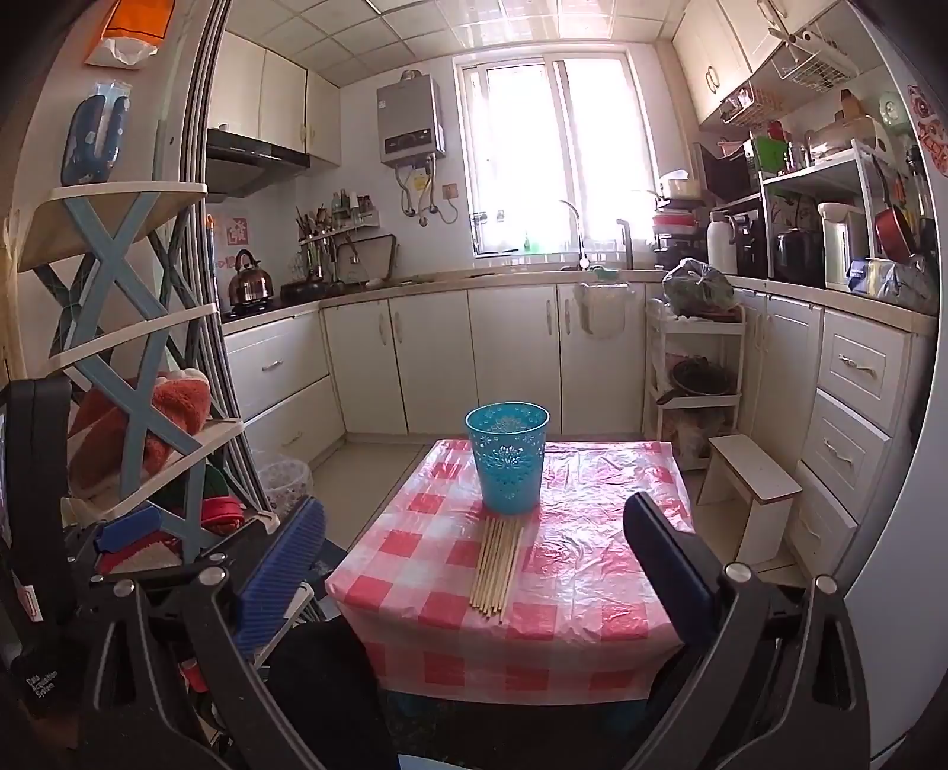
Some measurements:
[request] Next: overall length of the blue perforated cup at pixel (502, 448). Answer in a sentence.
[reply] The length of the blue perforated cup at pixel (502, 448) is about 0.191 meters.
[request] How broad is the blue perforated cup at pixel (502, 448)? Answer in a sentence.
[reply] Edge to edge, the blue perforated cup at pixel (502, 448) spans 0.106 meters.
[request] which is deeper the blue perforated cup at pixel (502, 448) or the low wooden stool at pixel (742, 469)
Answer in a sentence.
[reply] When the blue perforated cup at pixel (502, 448) and the low wooden stool at pixel (742, 469) are compared by camera distance, the farther is the low wooden stool.
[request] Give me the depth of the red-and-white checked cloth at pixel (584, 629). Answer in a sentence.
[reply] Along the camera's viewing axis, the red-and-white checked cloth at pixel (584, 629) is 0.334 meters out.
